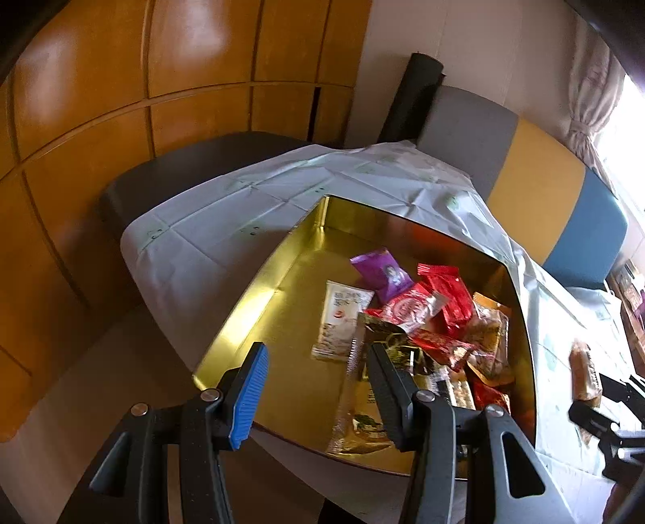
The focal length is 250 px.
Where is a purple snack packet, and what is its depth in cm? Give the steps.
Pixel: (381, 273)
Opposite edges: (368, 253), (397, 294)
Size in pixels = √((397 − 368)² + (294 − 253)²) = 50 px
Physical size ≈ 5.5 cm
Distance = focal length × physical size / size in pixels = 250 × 5.5 / 50 = 27.5 cm
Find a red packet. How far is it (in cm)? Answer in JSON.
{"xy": [444, 279], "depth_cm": 27.4}
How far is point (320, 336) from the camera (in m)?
0.22
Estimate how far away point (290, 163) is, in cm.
49.1
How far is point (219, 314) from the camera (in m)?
0.23
